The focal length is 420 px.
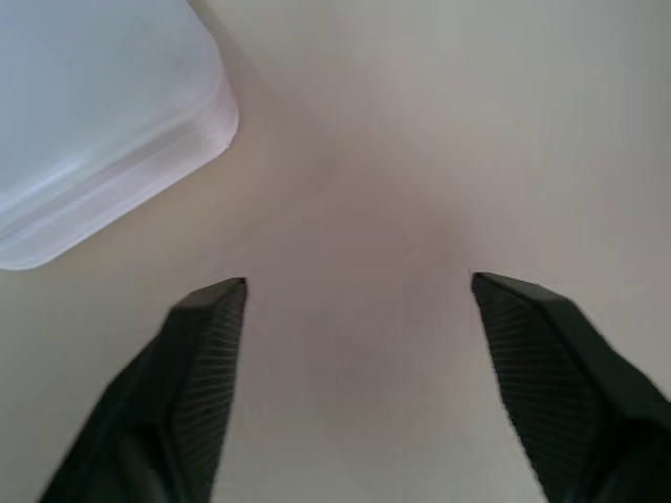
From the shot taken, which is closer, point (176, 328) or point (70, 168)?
point (176, 328)

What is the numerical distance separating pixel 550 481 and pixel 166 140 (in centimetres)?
11.5

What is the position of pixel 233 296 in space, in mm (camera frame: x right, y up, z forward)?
(-21, -10, 88)

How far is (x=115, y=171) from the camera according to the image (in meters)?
0.111

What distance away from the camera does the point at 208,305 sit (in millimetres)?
77

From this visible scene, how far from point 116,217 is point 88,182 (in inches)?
0.66

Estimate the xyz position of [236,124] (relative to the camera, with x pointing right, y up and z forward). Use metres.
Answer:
(-0.029, 0.040, 0.129)

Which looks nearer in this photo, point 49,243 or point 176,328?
point 176,328

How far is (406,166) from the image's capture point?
0.130 meters

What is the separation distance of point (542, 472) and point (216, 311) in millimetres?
64

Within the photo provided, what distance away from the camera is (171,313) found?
7.5 cm

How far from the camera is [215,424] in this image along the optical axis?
0.239 feet

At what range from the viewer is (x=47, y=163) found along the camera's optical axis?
10.1cm

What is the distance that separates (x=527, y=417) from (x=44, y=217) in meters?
0.127

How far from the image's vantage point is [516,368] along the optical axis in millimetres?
80

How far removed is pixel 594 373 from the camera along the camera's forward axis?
0.060 m

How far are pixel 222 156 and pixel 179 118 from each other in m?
0.023

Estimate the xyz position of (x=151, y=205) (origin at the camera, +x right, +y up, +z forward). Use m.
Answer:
(-0.056, 0.014, 0.128)

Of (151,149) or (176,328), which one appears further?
(151,149)

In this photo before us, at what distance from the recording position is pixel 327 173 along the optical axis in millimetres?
128
